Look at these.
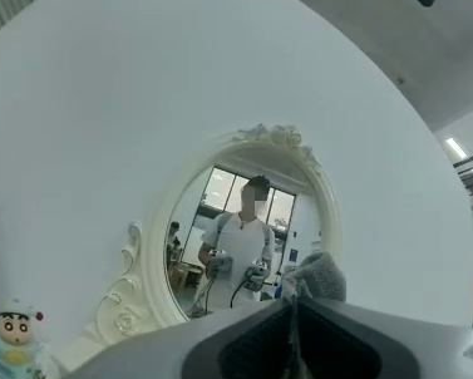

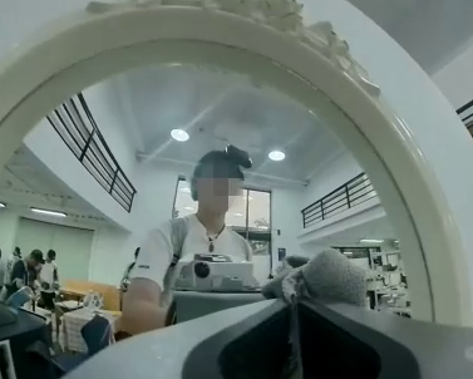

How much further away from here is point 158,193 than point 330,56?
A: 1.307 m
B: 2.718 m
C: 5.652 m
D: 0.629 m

C

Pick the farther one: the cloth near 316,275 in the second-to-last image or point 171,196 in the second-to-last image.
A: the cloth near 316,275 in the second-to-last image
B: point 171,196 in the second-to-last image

B

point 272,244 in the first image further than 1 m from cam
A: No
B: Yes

A

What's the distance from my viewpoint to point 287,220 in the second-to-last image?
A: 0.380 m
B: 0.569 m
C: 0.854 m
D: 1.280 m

B

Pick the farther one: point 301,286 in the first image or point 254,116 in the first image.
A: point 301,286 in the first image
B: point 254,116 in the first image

B

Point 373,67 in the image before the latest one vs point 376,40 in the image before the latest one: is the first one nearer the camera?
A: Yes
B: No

A

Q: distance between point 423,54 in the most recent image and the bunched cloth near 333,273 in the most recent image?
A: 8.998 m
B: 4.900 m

B

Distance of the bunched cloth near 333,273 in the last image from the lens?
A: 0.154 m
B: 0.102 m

B

